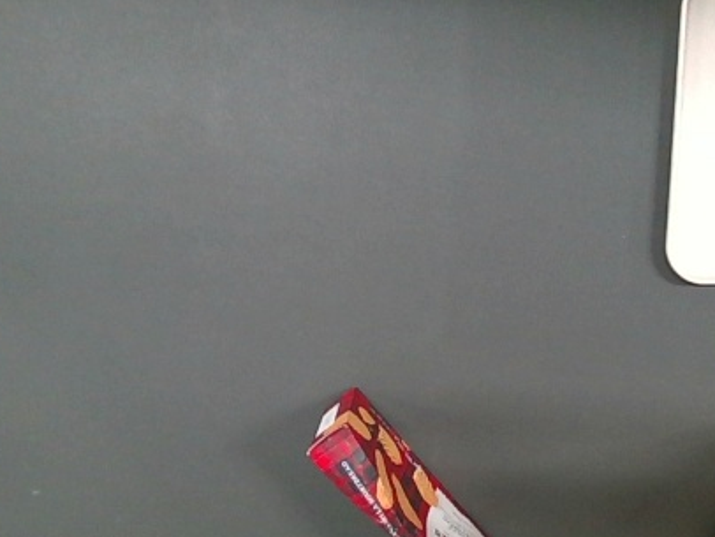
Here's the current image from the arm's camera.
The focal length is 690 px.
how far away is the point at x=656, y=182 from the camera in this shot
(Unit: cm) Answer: Roughly 59.7 cm.
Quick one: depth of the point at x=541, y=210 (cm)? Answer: It's roughly 60.4 cm from the lens.
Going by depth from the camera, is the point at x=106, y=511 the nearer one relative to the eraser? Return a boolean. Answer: There isn't an eraser in this view.
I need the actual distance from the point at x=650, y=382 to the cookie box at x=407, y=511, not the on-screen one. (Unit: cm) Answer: About 25.6 cm, straight-line.
